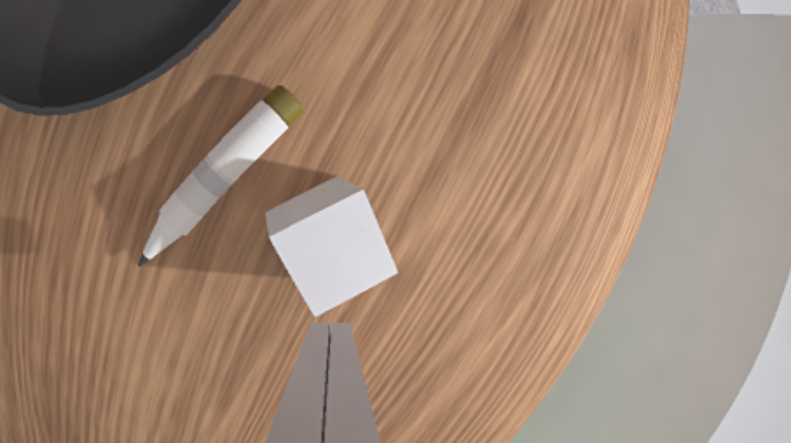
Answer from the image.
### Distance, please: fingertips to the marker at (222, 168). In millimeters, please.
Around 80 millimeters, I'd say.

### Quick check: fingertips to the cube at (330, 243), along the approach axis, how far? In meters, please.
0.026 meters or so.

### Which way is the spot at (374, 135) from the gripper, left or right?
Right, as far as I can tell.

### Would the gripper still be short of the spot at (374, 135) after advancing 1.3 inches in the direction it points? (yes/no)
Yes.

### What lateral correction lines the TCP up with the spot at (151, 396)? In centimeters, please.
Approximately 11.8 centimeters left.

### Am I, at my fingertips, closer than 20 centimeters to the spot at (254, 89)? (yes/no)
Yes.

